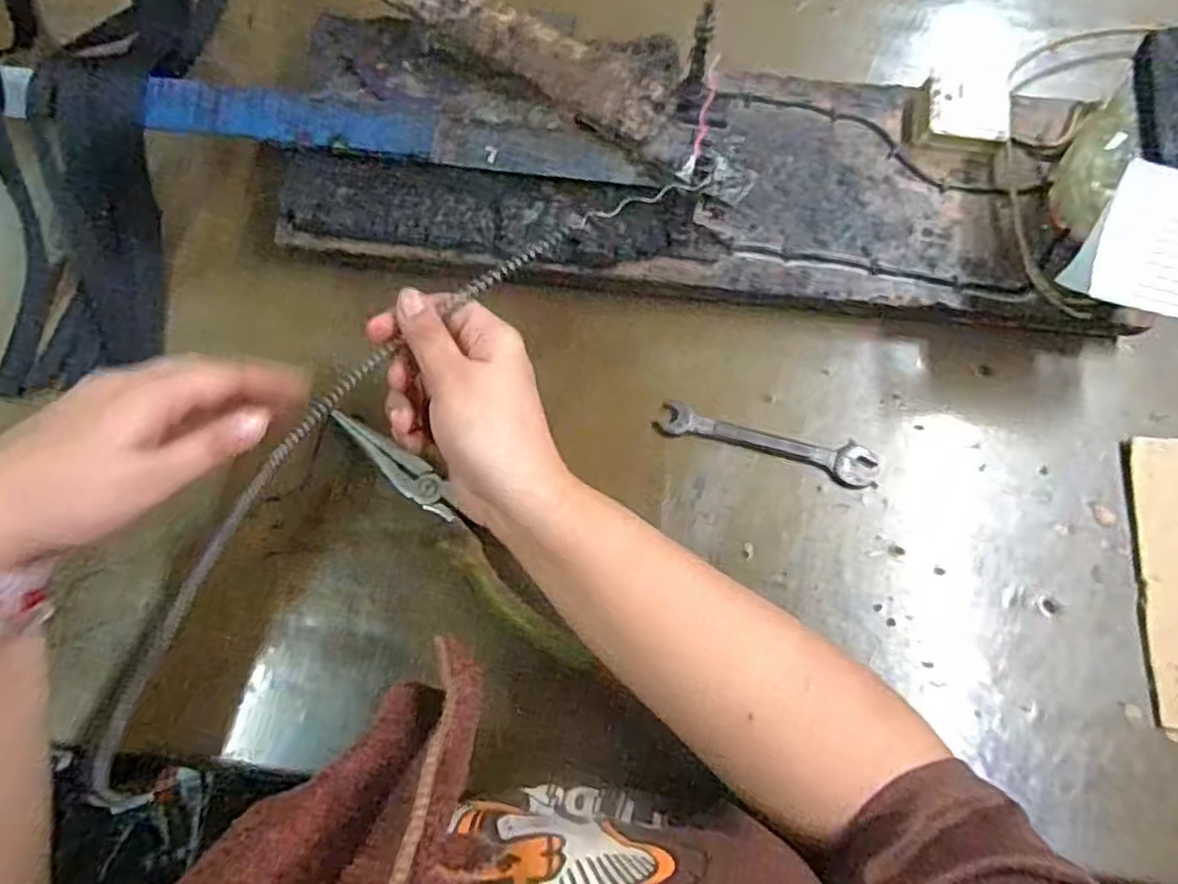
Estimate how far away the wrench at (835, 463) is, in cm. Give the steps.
Edge pixels: (660, 411), (878, 472)
Actual size across the view ≈ 13.3 cm
Size in the image = √((878 - 660)² + (472 - 411)²) = 226 px
Focal length ≈ 750 px
Distance = focal length · actual size / size in the image = 750 · 13.3 / 226 = 44.1 cm
